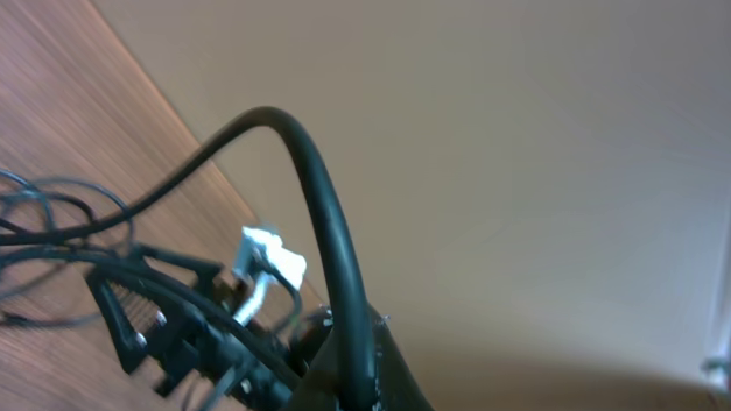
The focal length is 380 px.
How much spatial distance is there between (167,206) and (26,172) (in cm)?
16.6

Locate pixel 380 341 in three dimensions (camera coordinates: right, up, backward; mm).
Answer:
(3, -29, -80)

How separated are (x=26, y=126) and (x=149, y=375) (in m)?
0.31

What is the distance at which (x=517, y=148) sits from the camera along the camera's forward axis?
1.821 ft

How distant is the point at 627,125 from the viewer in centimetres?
51.1

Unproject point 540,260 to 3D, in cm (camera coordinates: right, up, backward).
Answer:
(31.5, -9.9, -68.0)

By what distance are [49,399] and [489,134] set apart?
0.59 meters

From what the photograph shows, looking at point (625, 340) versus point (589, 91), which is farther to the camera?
point (625, 340)

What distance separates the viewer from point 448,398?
1.04m

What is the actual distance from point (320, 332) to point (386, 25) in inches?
14.97

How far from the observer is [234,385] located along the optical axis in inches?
11.16

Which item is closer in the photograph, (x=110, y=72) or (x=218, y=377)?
(x=218, y=377)

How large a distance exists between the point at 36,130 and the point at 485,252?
2.175 ft

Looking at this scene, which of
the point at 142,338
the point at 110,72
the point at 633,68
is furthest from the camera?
the point at 110,72

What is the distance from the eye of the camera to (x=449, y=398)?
103.9 cm

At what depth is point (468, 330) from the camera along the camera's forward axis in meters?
0.84

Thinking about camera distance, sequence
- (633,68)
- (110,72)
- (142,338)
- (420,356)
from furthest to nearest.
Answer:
1. (420,356)
2. (110,72)
3. (633,68)
4. (142,338)

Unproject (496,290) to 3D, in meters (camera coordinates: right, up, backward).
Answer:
(0.258, -0.168, -0.746)

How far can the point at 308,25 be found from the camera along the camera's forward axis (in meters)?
0.49

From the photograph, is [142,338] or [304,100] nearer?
[142,338]

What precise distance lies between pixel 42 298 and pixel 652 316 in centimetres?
95.6

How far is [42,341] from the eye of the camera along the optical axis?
36.3cm

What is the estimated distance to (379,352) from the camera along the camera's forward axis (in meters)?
0.07
